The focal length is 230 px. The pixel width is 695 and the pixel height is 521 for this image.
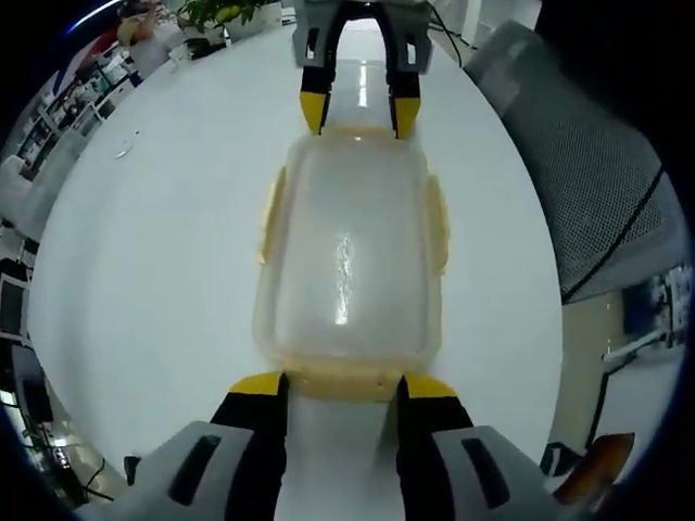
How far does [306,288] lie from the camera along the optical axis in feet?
0.458

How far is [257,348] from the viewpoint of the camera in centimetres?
12.9

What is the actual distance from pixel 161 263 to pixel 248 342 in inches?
4.28

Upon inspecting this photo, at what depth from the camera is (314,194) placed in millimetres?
161

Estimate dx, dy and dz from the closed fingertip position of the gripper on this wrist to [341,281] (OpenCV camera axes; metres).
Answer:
(0.001, -0.043, 0.016)

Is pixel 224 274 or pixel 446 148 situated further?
pixel 446 148

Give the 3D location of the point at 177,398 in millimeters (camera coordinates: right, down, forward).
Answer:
(-123, 97, 116)

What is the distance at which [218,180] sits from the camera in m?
0.171

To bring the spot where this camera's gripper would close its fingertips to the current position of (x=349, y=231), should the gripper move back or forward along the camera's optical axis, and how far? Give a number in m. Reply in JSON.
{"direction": "forward", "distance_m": 0.026}

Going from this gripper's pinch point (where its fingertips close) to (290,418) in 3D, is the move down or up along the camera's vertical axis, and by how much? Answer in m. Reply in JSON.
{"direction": "down", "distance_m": 0.040}

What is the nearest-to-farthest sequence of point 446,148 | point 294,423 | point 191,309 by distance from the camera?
point 294,423 < point 191,309 < point 446,148

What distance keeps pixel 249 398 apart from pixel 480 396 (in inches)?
5.40

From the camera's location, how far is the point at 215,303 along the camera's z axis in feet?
0.453

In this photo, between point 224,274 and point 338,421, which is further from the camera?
point 224,274

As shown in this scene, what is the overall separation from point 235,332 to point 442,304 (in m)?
0.133

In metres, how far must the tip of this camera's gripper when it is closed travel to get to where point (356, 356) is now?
0.010

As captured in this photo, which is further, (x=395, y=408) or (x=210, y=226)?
(x=210, y=226)

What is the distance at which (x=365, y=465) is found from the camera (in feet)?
0.342

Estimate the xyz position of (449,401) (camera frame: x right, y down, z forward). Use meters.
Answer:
(0.042, 0.053, 0.073)

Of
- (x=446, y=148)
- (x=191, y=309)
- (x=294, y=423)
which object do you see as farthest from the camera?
(x=446, y=148)

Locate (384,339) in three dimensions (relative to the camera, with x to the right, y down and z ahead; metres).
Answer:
(0.024, 0.041, 0.129)

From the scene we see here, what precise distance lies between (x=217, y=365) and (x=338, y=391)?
0.081 metres

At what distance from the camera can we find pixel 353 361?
125 millimetres

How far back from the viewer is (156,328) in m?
0.133

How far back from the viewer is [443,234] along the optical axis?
0.148 m

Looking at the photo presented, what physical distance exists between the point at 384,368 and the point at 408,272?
6.0 centimetres
